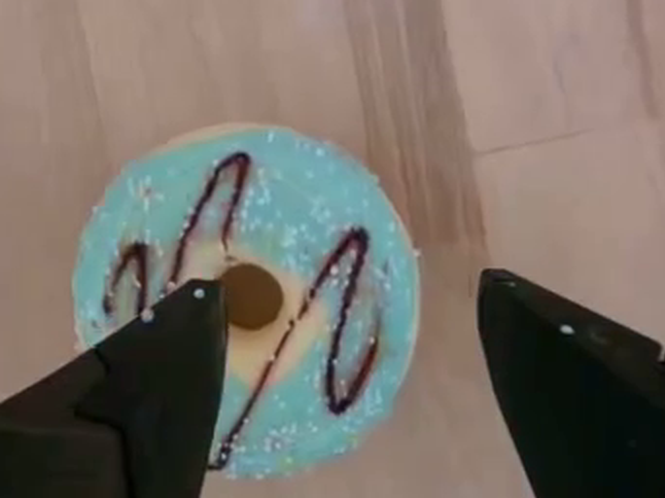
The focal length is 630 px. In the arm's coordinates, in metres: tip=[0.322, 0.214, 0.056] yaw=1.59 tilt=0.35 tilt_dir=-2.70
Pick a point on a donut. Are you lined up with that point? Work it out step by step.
Donut: at (245, 209)
Going straight down, the gripper lands at: (363, 265)
Offset right in the image ≈ -0.026 m
Offset up in the image ≈ 0.012 m
Image right, in the arm's axes = (cos(yaw), sin(yaw)) = (cos(1.59), sin(1.59)) = (-0.019, 1.000)
Image up, in the arm's axes = (-sin(yaw), cos(yaw)) = (-1.000, -0.019)
Move = offset right × image right + offset up × image up = -0.026 × (-0.019, 1.000) + 0.012 × (-1.000, -0.019) = (-0.012, -0.026) m
Target = tip + move = (0.322, 0.214) + (-0.012, -0.026) = (0.310, 0.188) m
Distance to move = √((-0.012)² + (-0.026)²) = 0.029 m
Lined up (within 0.02 m)? 0.029 ≥ 0.02, so no
